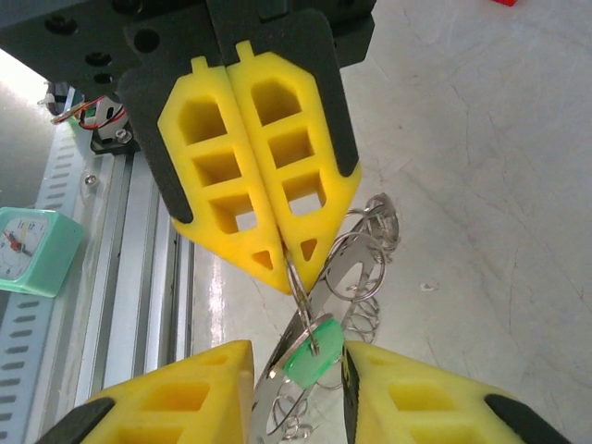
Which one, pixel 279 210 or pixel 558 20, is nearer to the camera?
pixel 279 210

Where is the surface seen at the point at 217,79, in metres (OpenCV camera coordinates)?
(-0.017, -0.034, 0.085)

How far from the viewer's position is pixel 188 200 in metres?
0.092

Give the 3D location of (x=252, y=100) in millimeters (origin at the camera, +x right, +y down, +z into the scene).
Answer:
(-9, -29, 87)

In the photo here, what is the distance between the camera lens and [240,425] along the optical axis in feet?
0.248

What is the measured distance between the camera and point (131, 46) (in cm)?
8.8

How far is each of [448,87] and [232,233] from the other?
0.953 ft

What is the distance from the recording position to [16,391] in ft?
0.821

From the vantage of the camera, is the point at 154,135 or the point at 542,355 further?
the point at 542,355

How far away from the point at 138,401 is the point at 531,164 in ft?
0.990

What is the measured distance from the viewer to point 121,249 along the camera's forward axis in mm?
289

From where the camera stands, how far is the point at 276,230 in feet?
0.309

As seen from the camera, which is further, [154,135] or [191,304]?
[191,304]

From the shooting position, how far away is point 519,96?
0.979ft

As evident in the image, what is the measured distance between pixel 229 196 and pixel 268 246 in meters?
0.016

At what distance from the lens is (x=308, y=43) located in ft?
0.279

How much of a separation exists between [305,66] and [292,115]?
0.012 metres
